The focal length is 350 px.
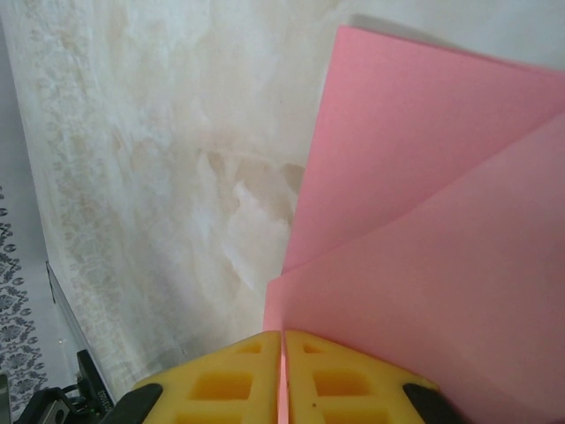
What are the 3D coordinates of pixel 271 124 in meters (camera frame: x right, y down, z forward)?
(-0.003, -0.022, 0.085)

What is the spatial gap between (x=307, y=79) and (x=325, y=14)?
0.012 meters

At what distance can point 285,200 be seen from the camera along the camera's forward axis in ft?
0.284

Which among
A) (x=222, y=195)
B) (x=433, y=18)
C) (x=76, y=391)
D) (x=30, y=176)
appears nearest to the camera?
(x=433, y=18)

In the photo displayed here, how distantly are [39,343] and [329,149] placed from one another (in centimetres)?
70.2

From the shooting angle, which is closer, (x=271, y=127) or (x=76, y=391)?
(x=271, y=127)

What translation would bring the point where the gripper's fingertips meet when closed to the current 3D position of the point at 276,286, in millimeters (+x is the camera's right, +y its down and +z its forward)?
(-2, -16, 1)

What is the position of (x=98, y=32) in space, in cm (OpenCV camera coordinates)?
(-8.7, -8.7, 16.3)

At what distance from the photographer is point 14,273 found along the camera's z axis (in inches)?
20.49

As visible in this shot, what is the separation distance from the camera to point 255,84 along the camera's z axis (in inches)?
3.39

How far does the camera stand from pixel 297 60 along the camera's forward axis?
7.5cm

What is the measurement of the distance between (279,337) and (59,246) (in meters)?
0.402

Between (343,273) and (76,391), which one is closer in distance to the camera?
(343,273)

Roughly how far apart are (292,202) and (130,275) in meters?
0.154

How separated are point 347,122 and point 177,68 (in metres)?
0.073

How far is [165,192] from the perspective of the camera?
0.461 ft

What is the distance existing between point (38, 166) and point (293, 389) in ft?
1.470

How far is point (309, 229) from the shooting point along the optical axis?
0.081m

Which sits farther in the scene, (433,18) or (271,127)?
(271,127)

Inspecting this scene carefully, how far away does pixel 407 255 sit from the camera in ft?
0.208

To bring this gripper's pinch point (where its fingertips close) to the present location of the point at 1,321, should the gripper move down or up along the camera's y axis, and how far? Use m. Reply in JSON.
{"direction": "down", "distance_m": 0.130}

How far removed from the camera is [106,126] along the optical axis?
0.594 ft

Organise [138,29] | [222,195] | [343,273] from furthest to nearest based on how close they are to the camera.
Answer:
[138,29] > [222,195] > [343,273]

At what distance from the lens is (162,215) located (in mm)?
147

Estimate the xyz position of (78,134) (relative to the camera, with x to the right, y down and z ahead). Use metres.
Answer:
(-0.136, -0.054, 0.229)

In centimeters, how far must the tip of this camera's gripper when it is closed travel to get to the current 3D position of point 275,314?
0.9

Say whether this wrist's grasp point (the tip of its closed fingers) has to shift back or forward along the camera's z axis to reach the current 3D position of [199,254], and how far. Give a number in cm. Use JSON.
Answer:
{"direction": "forward", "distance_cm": 3.6}
